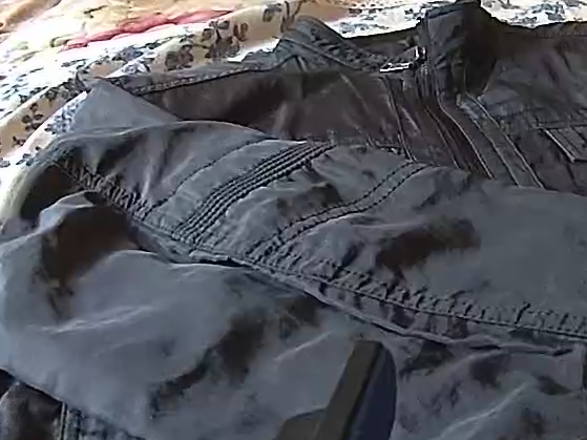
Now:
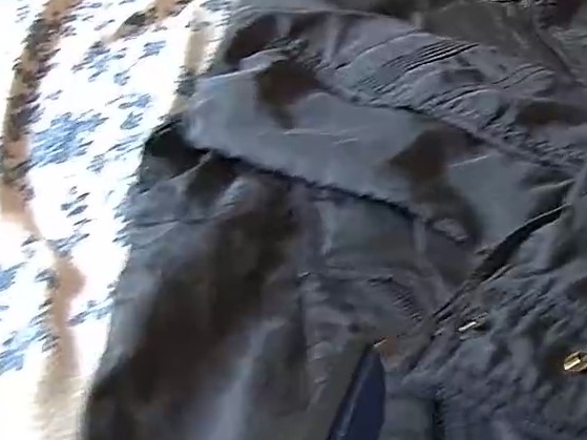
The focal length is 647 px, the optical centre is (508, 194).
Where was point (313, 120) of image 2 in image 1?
[99, 301]
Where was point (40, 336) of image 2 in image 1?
out of view
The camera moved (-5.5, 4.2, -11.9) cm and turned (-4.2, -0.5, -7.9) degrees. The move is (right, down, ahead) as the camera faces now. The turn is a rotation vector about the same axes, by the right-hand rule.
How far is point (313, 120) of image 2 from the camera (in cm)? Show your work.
Same point in image 1: (99, 301)
Lens distortion: too large to triangulate
Estimated depth ~ 33.1 cm
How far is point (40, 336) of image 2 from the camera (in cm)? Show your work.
Same point in image 1: out of view, so can't triangulate
Estimated depth ~ 19.4 cm
